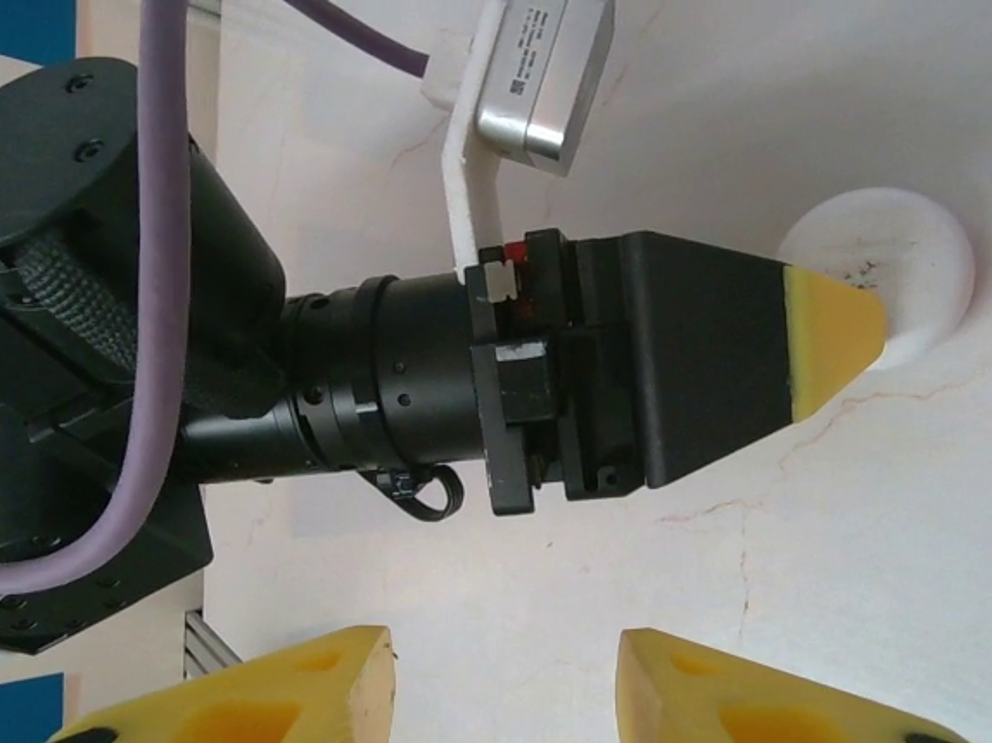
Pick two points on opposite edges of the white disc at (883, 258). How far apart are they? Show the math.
Real span ≈ 5.1 cm
Opposite edges: (832, 197), (949, 336)
Span in the image = √((949 − 832)² + (336 − 197)²) = 182 px
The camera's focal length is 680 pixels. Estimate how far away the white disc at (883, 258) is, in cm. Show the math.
Depth = focal length × real span ÷ span in the image = 680 × 5.1 ÷ 182 = 19.1 cm
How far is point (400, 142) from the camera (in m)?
0.422
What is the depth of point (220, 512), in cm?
71.5
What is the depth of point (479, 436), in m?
0.166
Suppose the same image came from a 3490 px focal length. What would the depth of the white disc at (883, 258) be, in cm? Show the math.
Depth = focal length × real span ÷ span in the image = 3490 × 5.1 ÷ 182 = 97.8 cm
